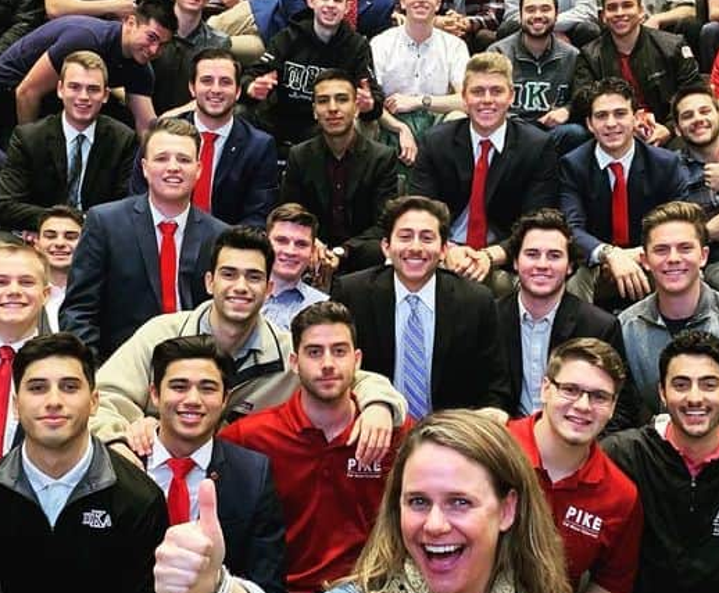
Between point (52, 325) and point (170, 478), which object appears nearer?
point (170, 478)

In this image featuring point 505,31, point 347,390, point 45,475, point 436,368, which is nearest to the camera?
point 45,475

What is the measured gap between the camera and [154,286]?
13.0 feet

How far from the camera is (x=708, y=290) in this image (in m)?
3.80

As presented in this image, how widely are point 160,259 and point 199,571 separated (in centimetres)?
256

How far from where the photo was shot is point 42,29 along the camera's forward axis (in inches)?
205

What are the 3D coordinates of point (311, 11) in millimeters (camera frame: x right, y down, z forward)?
(-205, -1210, 5583)

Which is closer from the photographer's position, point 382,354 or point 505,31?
point 382,354

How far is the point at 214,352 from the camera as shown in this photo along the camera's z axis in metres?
3.02

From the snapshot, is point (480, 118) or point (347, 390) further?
point (480, 118)

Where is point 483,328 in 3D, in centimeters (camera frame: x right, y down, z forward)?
(36, 9, 383)

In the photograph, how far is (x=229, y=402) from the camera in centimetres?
351

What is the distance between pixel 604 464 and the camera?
3008 millimetres

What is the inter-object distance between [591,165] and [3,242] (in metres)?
2.14

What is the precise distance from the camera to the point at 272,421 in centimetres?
324

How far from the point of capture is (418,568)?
1.76 m

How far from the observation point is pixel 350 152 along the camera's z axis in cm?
480

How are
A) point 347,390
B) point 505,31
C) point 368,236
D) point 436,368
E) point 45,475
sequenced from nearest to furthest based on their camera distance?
point 45,475 < point 347,390 < point 436,368 < point 368,236 < point 505,31

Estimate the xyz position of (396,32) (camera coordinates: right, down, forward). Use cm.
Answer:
(16, -112, 560)

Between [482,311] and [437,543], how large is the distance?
7.11 ft

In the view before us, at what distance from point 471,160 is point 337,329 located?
1743 mm

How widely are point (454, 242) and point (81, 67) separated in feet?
4.86

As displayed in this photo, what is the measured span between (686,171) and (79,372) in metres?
2.71
